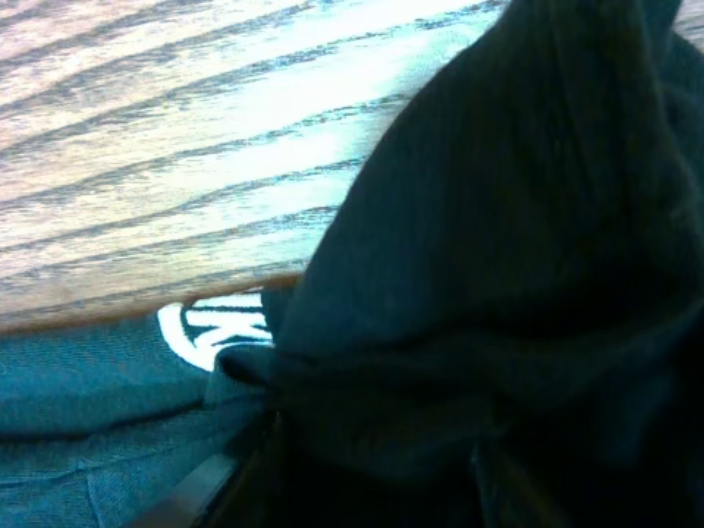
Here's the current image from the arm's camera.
> Estimate the camera's range to the surface at (x=106, y=499). (Unit: mm)
Maybe 118mm.
> Tell me the distance from the camera to the surface at (x=245, y=74). (Unit: mm)
Somewhere near 94mm.
> Check whether the distance from the camera to the surface at (x=383, y=443) exceeds 37mm.
Yes
> camera to the surface at (x=25, y=160) longer than camera to the surface at (x=691, y=84)?
Yes
> How far from the surface at (x=691, y=84) is the surface at (x=25, y=160) (mm)?
My estimate is 133mm.
> Would you say the surface at (x=389, y=248) lies more than 200mm from where the camera is?
No
> I want to know how far the surface at (x=145, y=214) is from the camera. (Unit: mm)
About 105mm from the camera.
